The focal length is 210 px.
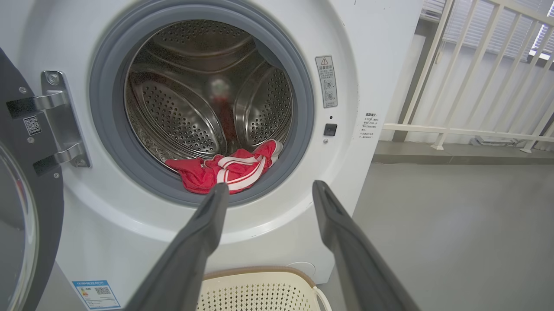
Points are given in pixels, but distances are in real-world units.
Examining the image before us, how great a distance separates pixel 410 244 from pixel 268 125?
0.704 meters

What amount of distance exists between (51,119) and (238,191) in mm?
291

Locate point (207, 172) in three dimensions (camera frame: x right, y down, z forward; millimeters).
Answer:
(-145, 12, 433)

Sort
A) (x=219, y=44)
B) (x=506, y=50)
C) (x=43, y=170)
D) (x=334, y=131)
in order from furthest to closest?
(x=506, y=50), (x=219, y=44), (x=334, y=131), (x=43, y=170)

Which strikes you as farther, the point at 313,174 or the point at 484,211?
the point at 484,211

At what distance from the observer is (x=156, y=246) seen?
0.399m

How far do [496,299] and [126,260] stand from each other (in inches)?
40.47

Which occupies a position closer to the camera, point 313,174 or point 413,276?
point 313,174

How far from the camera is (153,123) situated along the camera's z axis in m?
0.665

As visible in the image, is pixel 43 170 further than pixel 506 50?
No

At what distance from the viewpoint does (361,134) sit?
1.230 ft

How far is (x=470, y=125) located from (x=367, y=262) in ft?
7.219

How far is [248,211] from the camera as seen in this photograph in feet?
1.407

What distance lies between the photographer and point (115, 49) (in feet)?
0.847

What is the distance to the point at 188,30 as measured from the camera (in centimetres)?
55.5

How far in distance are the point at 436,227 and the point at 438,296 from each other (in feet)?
1.236

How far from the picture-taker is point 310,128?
36.7cm

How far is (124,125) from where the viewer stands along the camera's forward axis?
339 millimetres

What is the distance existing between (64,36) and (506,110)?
99.60 inches

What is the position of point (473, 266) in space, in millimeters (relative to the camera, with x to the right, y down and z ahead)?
(703, 360, 721)

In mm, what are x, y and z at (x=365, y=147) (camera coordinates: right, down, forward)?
(163, -36, 390)

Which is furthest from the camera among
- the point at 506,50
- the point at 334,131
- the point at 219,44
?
the point at 506,50

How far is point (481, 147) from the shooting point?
1.721 meters
